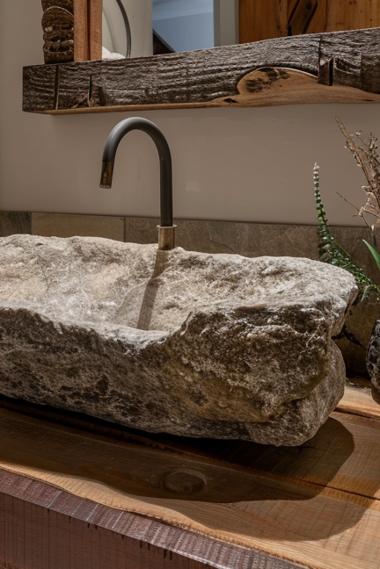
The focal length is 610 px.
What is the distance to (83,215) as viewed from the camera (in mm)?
1255

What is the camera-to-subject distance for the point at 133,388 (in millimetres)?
719

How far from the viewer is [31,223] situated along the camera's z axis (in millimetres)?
1313

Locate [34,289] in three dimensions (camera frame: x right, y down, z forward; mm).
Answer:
(-257, 7, 999)

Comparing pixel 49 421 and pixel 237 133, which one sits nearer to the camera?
pixel 49 421

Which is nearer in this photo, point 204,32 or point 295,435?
point 295,435

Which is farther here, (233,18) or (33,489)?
(233,18)

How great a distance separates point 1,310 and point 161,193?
1.22 ft

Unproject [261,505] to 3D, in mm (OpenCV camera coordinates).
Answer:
(68, 215, 670)

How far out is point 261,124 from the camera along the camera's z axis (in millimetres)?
1085

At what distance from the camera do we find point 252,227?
3.62ft

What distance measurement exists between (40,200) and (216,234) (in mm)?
430

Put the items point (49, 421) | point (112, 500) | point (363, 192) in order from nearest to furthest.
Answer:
point (112, 500) → point (49, 421) → point (363, 192)

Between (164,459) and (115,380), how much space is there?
4.5 inches

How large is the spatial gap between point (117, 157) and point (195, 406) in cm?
66

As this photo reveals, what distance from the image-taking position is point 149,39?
1.14 m

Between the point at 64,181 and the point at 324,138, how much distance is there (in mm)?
550

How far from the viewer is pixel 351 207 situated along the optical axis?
1047 millimetres

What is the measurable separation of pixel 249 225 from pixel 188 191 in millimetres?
141

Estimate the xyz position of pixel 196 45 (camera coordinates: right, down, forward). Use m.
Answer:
(0.01, -0.45, 1.08)

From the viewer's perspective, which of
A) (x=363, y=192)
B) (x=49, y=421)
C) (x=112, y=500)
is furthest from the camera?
(x=363, y=192)

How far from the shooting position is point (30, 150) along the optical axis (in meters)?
1.31

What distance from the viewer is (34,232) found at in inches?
51.5
